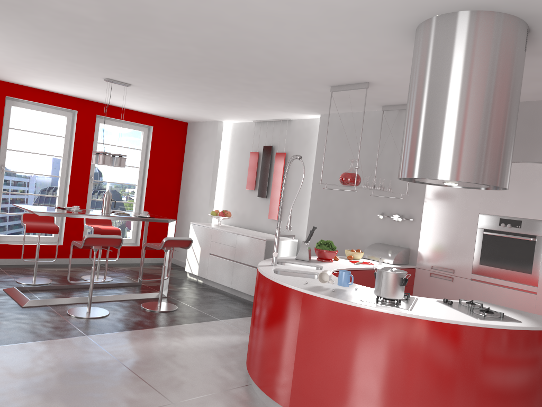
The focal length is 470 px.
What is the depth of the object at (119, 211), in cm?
613.5
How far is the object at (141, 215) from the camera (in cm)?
579.4
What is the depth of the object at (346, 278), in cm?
318.7
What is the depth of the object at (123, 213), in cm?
587.3
